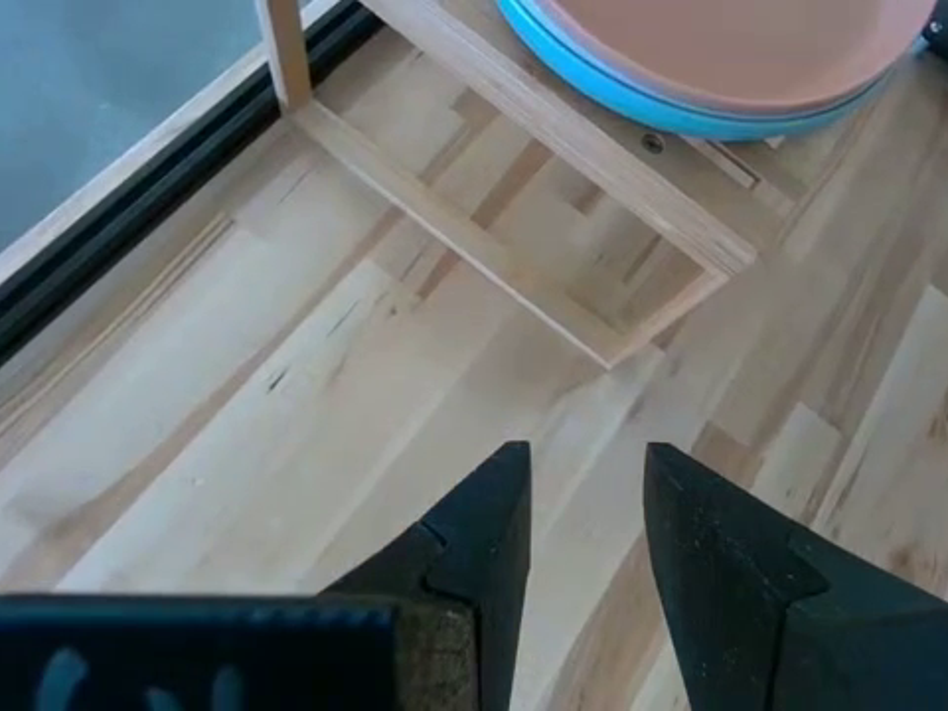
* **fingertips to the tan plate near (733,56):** 0.183 meters
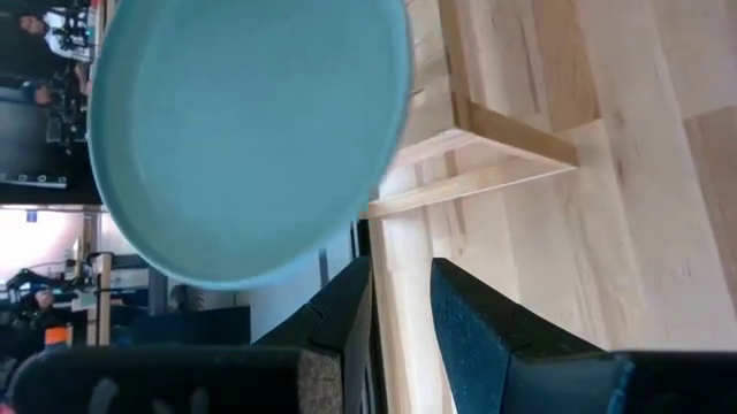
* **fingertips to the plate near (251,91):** 0.129 meters
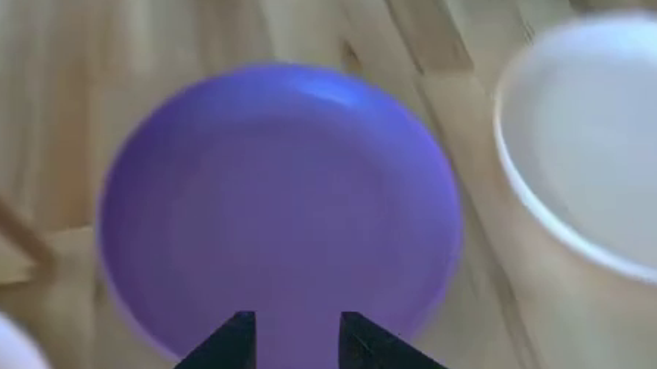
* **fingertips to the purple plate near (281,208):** 0.183 meters
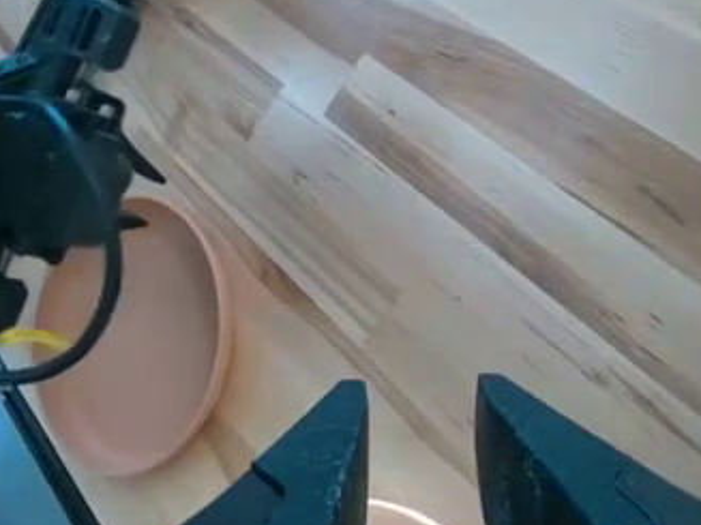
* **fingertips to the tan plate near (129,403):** 0.413 meters
